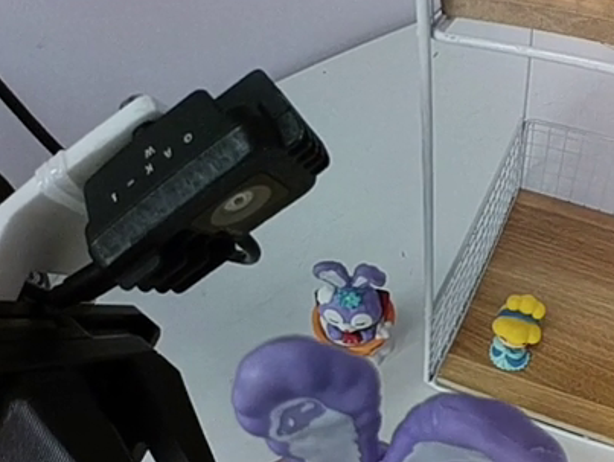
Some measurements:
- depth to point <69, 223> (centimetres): 11.8
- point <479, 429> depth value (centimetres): 6.2
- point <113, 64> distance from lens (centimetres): 52.9
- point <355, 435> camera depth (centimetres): 6.4
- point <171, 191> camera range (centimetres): 10.2
